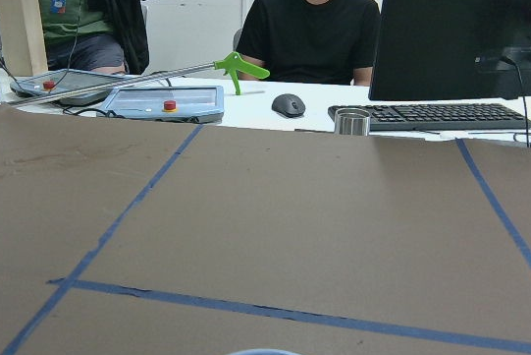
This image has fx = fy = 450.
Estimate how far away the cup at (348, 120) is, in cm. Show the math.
Actual span ≈ 5.7 cm
Edge pixels: (334, 120), (369, 122)
Span in pixels = √((369 - 334)² + (122 - 120)²) = 35 px
Distance = focal length × actual span / span in pixels = 450 × 5.7 / 35 = 73.3 cm
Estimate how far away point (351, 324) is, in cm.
34.0
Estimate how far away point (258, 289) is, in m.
0.376
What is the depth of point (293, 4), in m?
1.550
